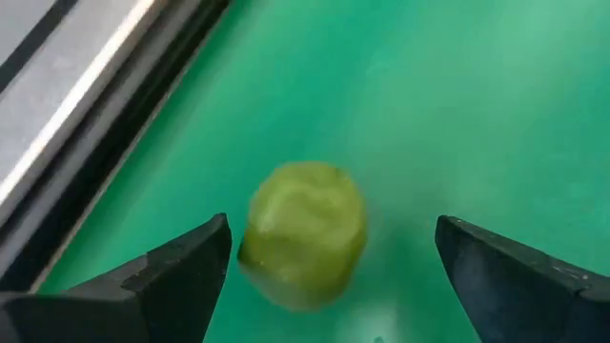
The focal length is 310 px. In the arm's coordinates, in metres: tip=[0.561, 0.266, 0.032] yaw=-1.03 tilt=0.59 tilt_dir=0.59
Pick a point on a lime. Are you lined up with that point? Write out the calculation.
Lime: at (304, 233)
Going straight down, the gripper lands at: (336, 228)
Offset right in the image ≈ -0.011 m
Offset up in the image ≈ -0.003 m
Image right, in the arm's axes = (cos(yaw), sin(yaw)) = (cos(-1.03), sin(-1.03)) = (0.515, -0.857)
Image up, in the arm's axes = (-sin(yaw), cos(yaw)) = (0.857, 0.515)
Move = offset right × image right + offset up × image up = -0.011 × (0.515, -0.857) + (-0.003) × (0.857, 0.515) = (-0.008, 0.008) m
New position = tip + move = (0.561, 0.266) + (-0.008, 0.008) = (0.553, 0.274) m
Length of the move = √((-0.008)² + 0.008²) = 0.011 m
Lined up (within 0.02 m)? 0.011 < 0.02, so yes
